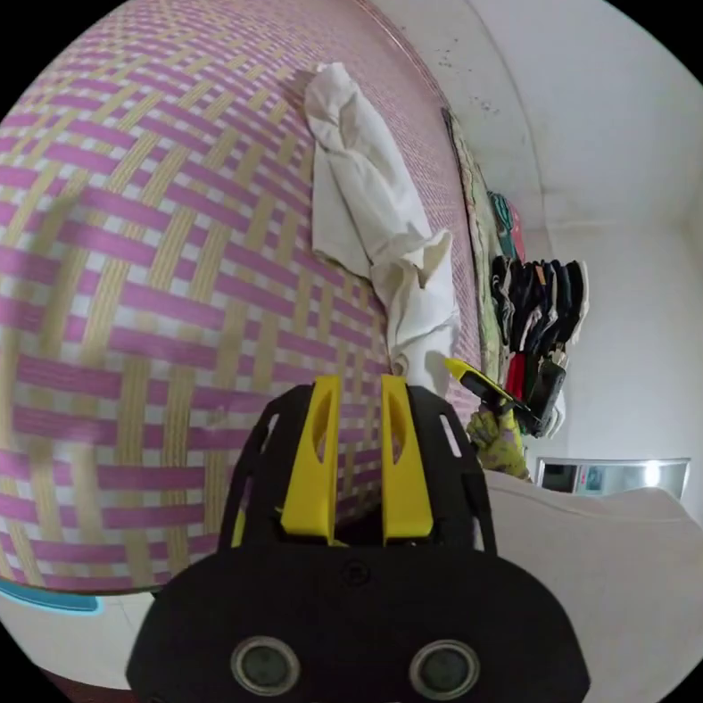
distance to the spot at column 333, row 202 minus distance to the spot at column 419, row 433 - 14.8cm.
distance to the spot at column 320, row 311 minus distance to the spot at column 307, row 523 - 15.1cm.
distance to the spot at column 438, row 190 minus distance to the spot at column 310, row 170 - 43.9cm.
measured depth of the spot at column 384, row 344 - 27.7cm.
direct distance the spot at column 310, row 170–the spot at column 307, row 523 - 27.7cm.
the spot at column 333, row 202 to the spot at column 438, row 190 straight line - 60.9cm.
